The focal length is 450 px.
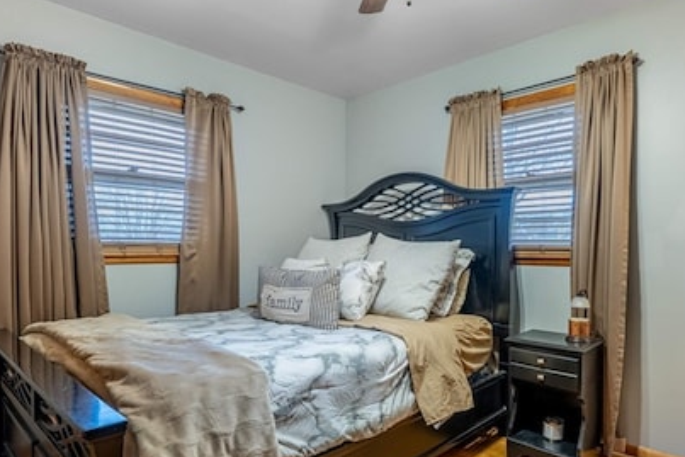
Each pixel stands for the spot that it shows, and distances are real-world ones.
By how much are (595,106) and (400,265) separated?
4.65 feet

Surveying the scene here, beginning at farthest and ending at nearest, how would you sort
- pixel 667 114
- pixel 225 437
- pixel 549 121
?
1. pixel 549 121
2. pixel 667 114
3. pixel 225 437

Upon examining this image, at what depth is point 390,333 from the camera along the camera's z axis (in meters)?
2.13

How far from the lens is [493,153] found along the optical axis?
2.91 metres

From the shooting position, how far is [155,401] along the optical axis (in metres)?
1.18

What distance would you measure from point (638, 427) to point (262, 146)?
3.06 meters

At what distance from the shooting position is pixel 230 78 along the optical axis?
134 inches

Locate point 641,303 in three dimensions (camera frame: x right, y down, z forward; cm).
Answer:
(162, 40, 226)

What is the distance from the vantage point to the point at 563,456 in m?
2.10

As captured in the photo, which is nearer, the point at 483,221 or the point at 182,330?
the point at 182,330

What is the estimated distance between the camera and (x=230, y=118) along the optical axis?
10.9 ft

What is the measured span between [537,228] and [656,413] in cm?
121

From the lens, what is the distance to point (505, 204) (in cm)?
269

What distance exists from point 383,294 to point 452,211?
780 mm

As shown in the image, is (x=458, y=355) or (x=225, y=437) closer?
(x=225, y=437)

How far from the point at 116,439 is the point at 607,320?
2.27 m

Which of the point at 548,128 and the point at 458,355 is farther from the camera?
the point at 548,128

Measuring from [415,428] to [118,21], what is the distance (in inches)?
111

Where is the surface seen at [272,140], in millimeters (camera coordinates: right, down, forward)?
(-510, -664, 3608)

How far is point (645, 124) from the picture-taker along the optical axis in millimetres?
2313

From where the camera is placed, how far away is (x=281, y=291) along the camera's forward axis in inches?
103

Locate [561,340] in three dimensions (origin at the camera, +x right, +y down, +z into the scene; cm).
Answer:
(121, 62, 233)

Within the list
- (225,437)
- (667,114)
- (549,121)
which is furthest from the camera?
(549,121)
